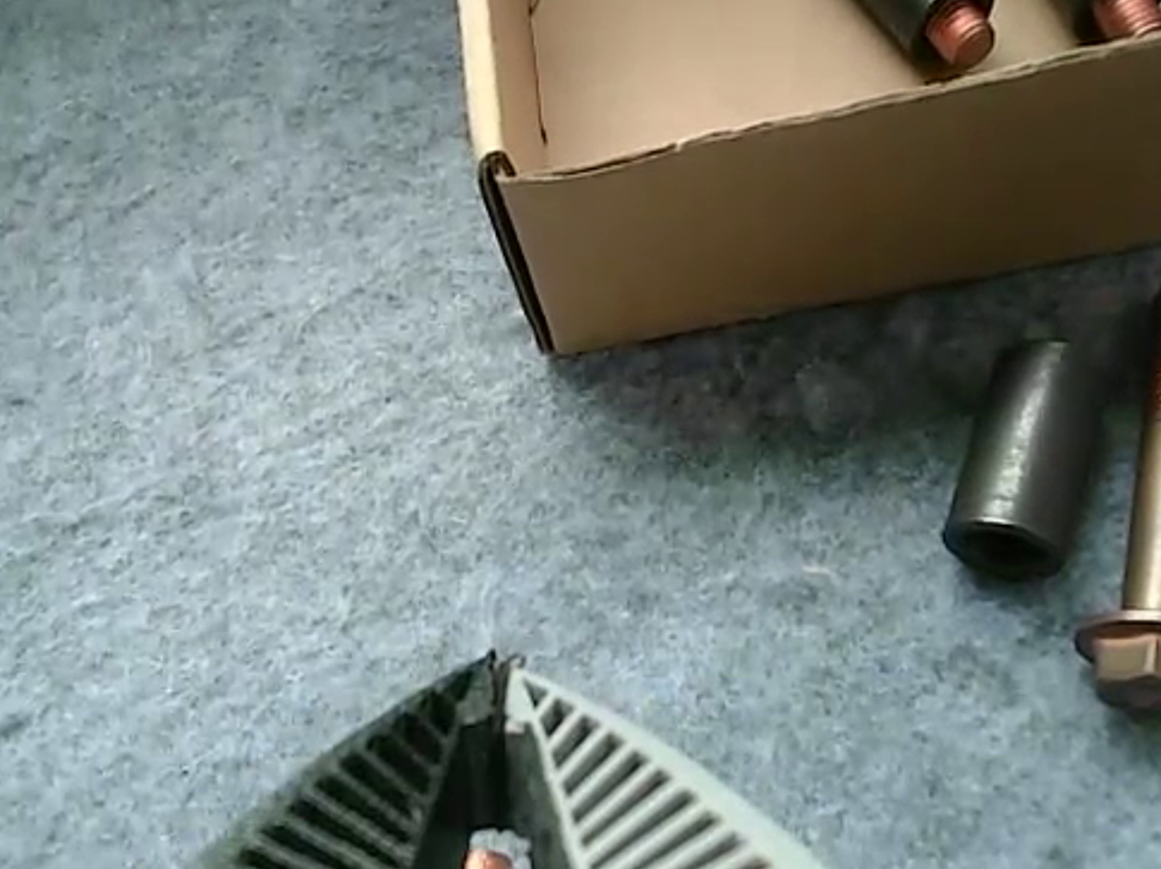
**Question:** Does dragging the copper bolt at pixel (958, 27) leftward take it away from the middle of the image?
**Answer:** no

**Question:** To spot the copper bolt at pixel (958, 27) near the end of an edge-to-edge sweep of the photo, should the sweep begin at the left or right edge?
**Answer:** left

